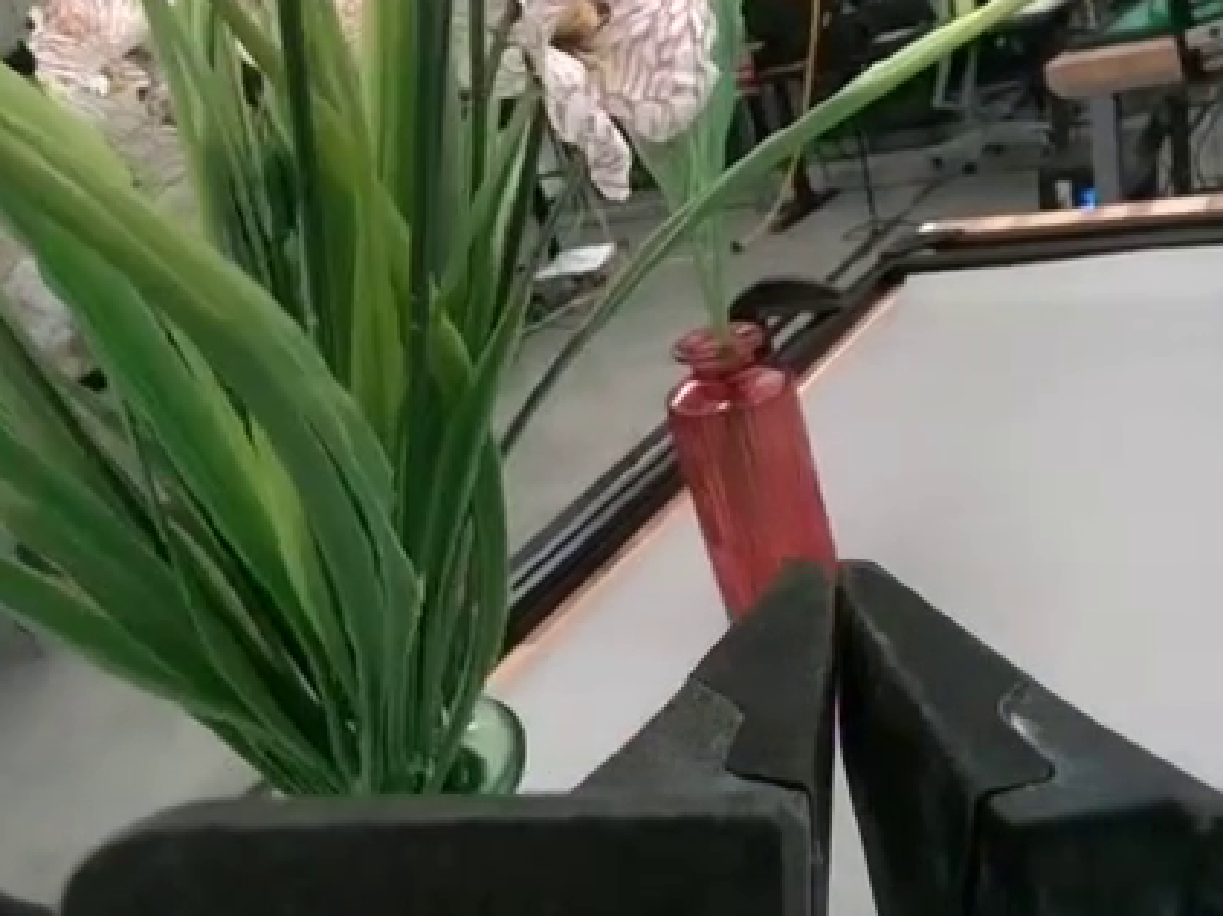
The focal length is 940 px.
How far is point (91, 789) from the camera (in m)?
1.96
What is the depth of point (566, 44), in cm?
10.1
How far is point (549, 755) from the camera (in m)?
0.37
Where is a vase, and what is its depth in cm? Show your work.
Pixel: (737, 410)
Opposite edges: (686, 483), (809, 451)
Apparent size = √((809 - 686)² + (483 - 451)²) = 127 px
Real size ≈ 4.9 cm
Distance from the camera = focal length × real size / apparent size = 940 × 4.9 / 127 = 36.3 cm
